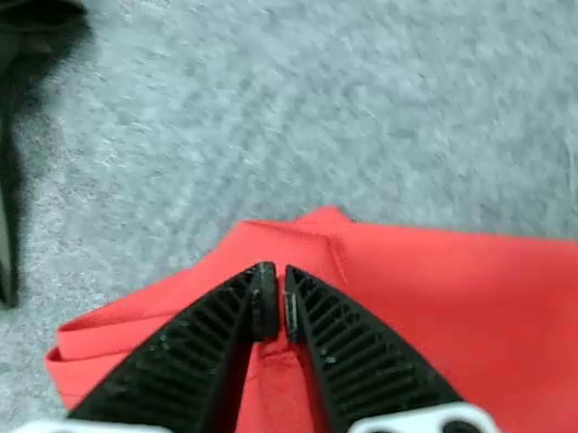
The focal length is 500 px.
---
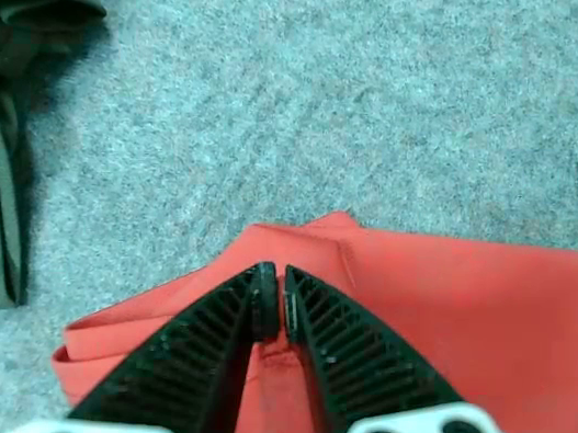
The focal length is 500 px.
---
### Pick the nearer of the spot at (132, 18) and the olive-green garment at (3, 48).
olive-green garment at (3, 48)

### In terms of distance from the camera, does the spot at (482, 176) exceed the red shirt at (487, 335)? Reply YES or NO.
YES

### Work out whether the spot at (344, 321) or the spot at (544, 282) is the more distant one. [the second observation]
spot at (544, 282)

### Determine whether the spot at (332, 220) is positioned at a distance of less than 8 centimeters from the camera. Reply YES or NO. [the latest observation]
NO

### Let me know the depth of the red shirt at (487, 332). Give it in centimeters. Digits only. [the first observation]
17.0

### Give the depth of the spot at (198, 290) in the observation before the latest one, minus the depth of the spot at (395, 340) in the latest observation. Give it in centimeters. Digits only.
7.3

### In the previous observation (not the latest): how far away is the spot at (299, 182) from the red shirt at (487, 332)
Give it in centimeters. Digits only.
8.5

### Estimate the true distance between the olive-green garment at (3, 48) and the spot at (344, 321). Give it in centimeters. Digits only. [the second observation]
14.4

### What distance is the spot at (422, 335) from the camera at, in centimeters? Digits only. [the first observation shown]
17.0

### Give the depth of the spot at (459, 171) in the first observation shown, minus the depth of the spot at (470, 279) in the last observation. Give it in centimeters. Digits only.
2.6

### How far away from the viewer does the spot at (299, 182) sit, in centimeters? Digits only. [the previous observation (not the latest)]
19.1

